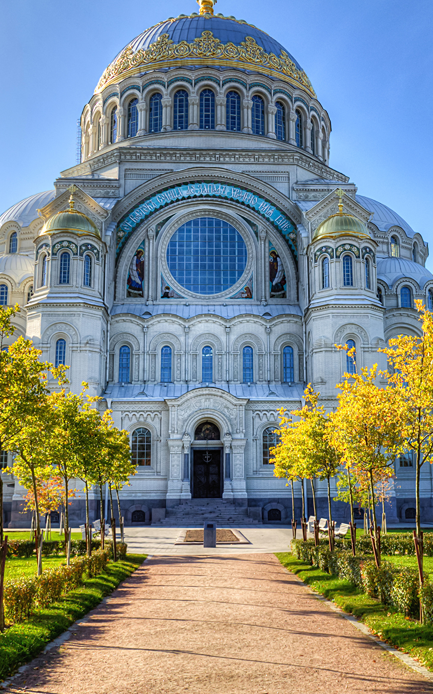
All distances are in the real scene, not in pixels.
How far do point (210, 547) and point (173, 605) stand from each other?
12355 millimetres

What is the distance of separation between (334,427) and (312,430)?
214 cm

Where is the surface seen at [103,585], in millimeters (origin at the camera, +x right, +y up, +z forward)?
(-2970, -6242, 18100)

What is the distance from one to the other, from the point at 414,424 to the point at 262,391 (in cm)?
2883

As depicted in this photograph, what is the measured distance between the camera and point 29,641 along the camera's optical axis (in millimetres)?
11537

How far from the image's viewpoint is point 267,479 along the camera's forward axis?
1689 inches

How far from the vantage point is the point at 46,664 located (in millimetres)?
10906

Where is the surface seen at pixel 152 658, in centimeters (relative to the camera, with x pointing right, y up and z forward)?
(-103, -503, 1117)

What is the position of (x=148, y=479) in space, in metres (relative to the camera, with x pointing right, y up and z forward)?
(-4.16, -8.08, 42.23)

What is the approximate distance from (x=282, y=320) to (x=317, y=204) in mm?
8205

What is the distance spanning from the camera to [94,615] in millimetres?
15055

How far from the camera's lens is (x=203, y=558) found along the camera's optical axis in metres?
24.8

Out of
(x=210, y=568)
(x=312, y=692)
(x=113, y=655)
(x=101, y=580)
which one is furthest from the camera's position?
(x=210, y=568)

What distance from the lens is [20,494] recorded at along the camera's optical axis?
39.9 meters

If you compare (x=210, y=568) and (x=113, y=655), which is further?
(x=210, y=568)

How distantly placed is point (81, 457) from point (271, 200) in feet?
105

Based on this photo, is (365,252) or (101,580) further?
(365,252)

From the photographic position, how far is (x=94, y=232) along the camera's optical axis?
44.5m

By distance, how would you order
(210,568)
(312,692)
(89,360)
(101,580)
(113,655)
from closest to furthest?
(312,692)
(113,655)
(101,580)
(210,568)
(89,360)

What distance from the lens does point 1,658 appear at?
1034 cm

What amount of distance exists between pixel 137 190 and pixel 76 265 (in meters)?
8.08

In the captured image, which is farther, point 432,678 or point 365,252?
point 365,252

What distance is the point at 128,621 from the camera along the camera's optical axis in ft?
46.8
